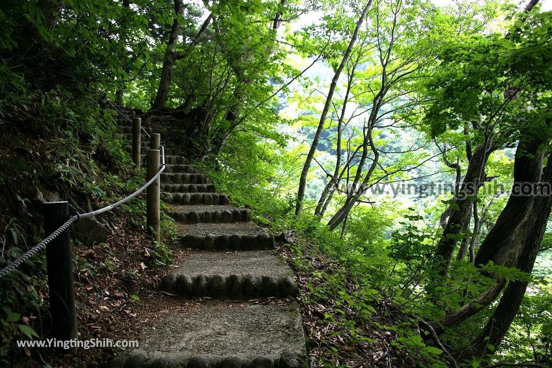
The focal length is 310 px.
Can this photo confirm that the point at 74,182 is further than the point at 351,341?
Yes

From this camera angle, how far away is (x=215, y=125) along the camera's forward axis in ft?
31.6

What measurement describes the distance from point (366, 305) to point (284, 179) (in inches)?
426

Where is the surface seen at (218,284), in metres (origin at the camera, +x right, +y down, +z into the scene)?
(-0.61, 1.05, 3.23)

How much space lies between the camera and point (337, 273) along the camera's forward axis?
4.27 m

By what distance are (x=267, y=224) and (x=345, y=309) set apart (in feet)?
7.22

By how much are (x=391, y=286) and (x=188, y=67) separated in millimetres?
8121

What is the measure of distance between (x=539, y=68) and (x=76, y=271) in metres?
6.54

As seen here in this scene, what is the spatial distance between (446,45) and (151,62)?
26.9 ft

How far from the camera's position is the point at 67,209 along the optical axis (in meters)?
1.97

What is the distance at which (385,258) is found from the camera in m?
4.20

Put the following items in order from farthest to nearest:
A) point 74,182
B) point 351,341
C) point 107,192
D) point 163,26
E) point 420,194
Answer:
point 420,194 → point 163,26 → point 107,192 → point 74,182 → point 351,341

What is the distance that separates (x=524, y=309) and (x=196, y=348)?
558 centimetres

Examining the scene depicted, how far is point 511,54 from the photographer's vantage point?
464 centimetres

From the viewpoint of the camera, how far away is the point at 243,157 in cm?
1018

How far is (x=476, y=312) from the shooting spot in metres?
5.57

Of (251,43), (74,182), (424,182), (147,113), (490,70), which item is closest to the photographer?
(74,182)

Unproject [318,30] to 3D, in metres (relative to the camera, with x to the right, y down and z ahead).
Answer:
(1.17, -4.22, 8.53)

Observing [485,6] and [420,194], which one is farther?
[420,194]

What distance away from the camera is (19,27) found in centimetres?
396

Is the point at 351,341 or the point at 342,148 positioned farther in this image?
the point at 342,148

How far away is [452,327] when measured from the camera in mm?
5398

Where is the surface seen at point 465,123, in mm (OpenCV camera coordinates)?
(4273, -1361, 6977)
